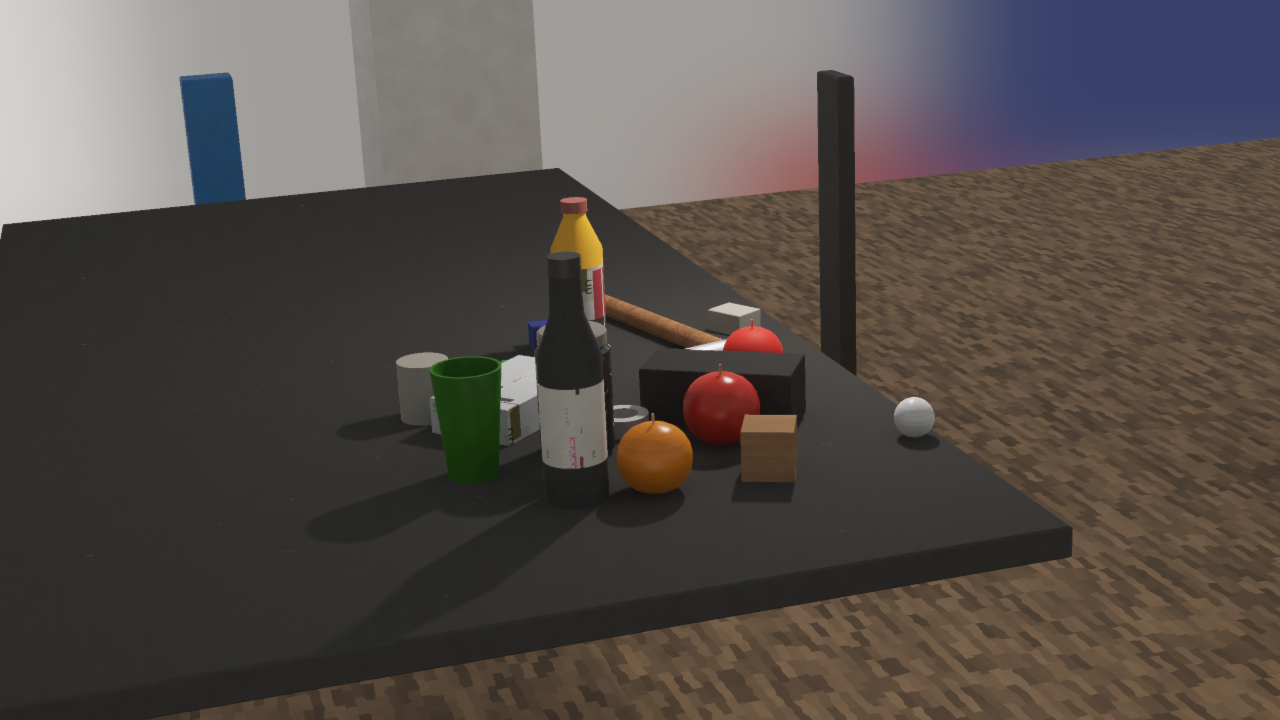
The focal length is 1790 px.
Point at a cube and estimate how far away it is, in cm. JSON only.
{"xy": [769, 448], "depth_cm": 166.3}
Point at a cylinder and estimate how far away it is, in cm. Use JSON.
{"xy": [416, 386], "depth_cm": 185.9}
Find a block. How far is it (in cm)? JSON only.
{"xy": [732, 318], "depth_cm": 212.5}
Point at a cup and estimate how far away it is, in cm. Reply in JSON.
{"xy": [469, 416], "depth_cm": 167.6}
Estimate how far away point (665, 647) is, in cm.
316.5
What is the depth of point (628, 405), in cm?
184.5
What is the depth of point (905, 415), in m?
1.753
